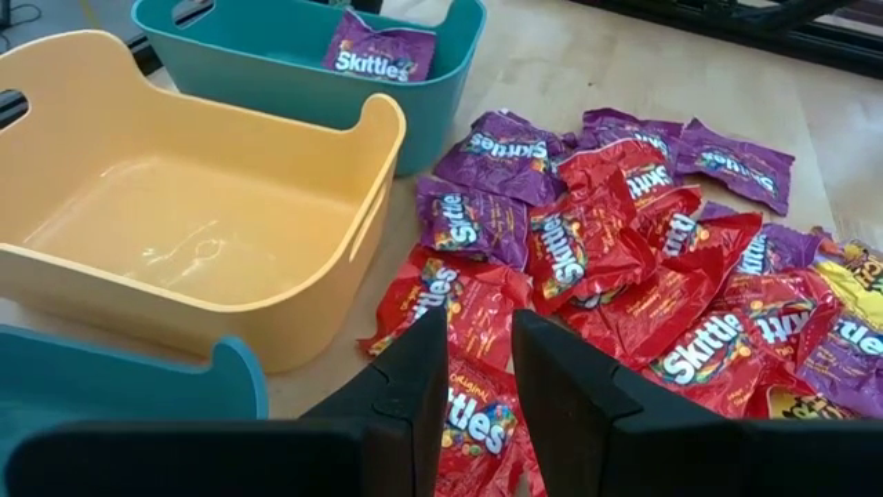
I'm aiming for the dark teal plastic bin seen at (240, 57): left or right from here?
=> left
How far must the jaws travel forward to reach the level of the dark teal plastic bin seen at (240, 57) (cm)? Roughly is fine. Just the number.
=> 17
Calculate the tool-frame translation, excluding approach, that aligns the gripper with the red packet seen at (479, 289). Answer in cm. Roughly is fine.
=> right 1 and down 5
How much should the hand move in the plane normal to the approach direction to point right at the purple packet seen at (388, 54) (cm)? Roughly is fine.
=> left 6 and up 8
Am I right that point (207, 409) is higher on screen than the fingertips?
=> Nope
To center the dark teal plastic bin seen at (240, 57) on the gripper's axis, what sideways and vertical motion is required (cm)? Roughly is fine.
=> left 12 and up 7
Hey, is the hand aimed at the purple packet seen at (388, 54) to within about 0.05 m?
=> Nope
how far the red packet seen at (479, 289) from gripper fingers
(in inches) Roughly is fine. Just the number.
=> 5
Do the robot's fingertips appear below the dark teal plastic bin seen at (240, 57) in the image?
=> Yep
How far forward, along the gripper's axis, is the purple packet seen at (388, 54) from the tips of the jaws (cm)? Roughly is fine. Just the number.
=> 28
